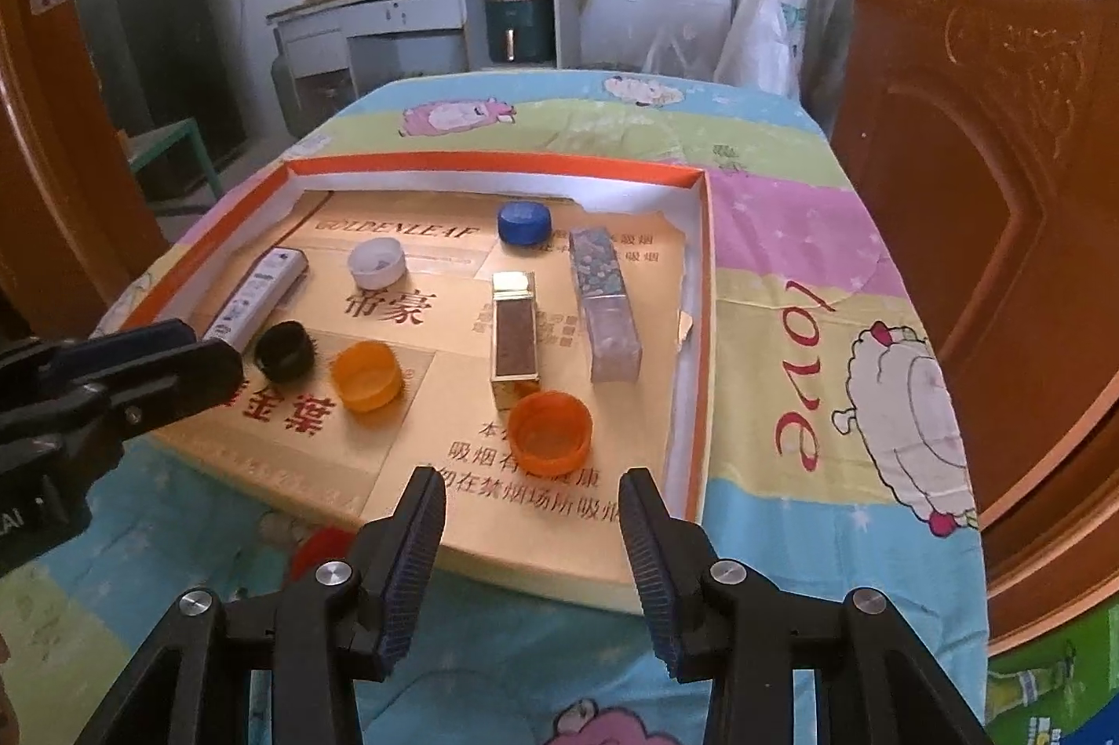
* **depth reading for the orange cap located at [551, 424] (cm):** 17.3
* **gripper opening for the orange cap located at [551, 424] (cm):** 2.9
